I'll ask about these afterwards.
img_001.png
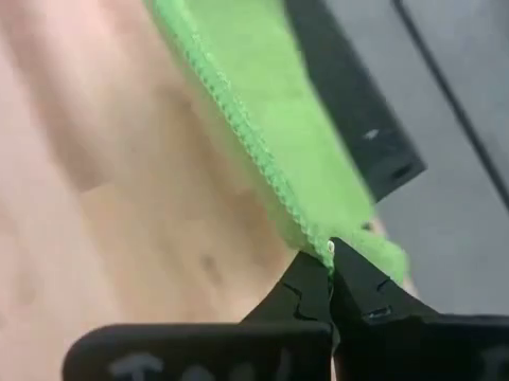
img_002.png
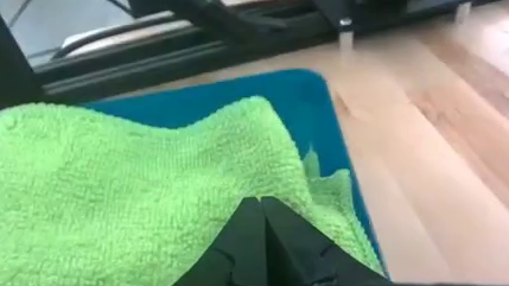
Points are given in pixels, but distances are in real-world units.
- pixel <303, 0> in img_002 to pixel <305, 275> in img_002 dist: 38 cm.
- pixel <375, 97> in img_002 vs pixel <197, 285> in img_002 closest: Pixel <197, 285> in img_002.
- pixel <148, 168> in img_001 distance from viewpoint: 33 cm.
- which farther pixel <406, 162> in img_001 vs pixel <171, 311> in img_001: Pixel <406, 162> in img_001.
